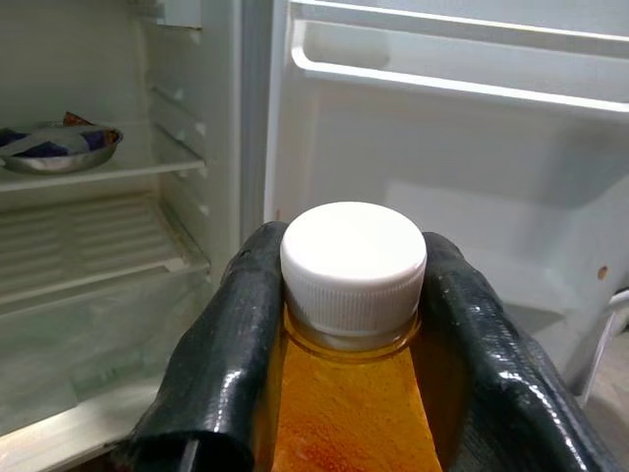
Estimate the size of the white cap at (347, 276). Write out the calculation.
Real size ≈ 2.6 cm
Edge pixels: (283, 276), (423, 276)
Size in pixels = 423 - 283 = 140 px
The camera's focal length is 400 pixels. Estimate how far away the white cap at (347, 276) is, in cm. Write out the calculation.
Distance from the camera = focal length · real size / size in pixels = 400 · 2.6 / 140 = 7.4 cm
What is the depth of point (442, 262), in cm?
7.8
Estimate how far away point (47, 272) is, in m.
0.568
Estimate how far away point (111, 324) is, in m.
0.617
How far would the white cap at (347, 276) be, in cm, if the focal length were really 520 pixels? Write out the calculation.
Distance from the camera = focal length · real size / size in pixels = 520 · 2.6 / 140 = 9.7 cm
